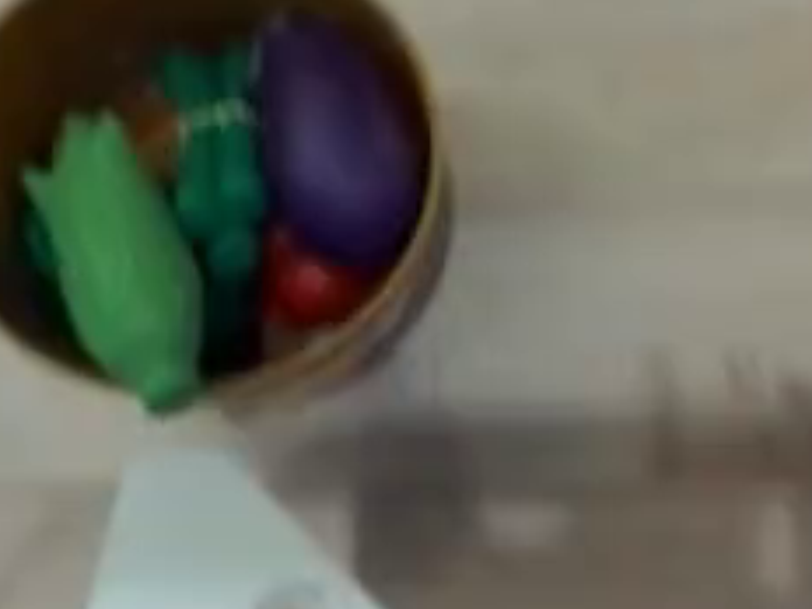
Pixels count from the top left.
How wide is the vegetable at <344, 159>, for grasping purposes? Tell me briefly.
It's about 44 millimeters across.
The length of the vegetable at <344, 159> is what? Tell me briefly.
79 millimeters end to end.
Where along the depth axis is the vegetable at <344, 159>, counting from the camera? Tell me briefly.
I'd say 368 millimeters.
